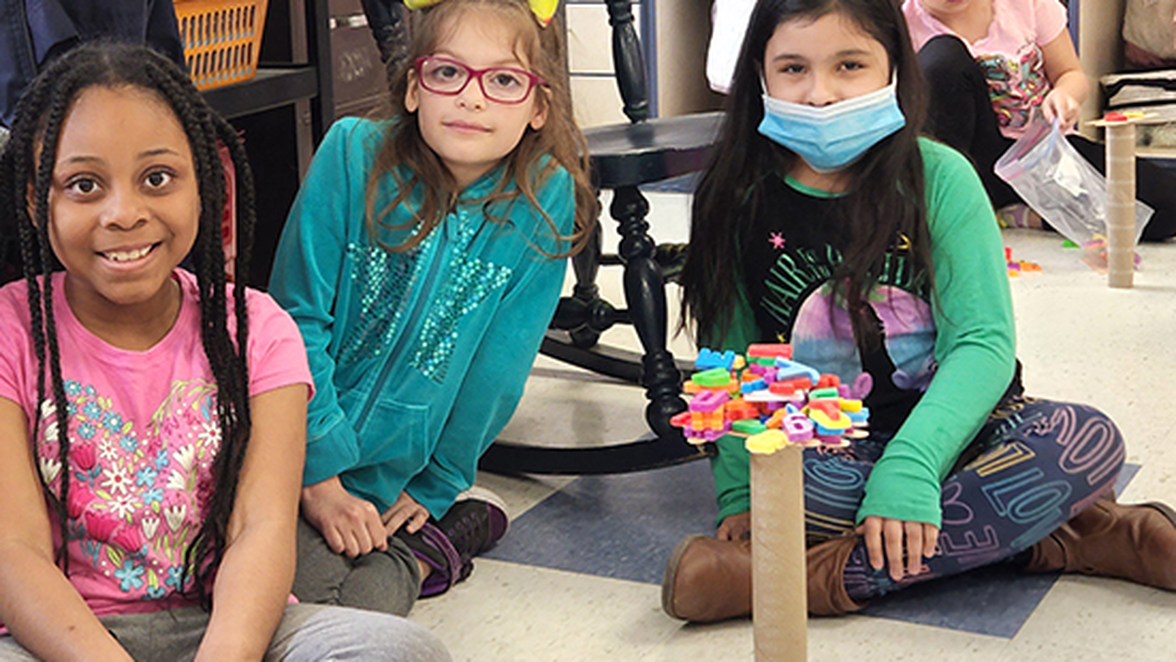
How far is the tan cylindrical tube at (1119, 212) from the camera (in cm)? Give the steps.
Opposite edges: (1119, 116), (1122, 289)
Real span ~ 29.4 cm
Apparent span = sqrt((1122 - 1119)**2 + (289 - 116)**2) = 173 px
Focal length ~ 1640 px
Depth = focal length * real span / apparent span = 1640 * 29.4 / 173 = 278.7 cm
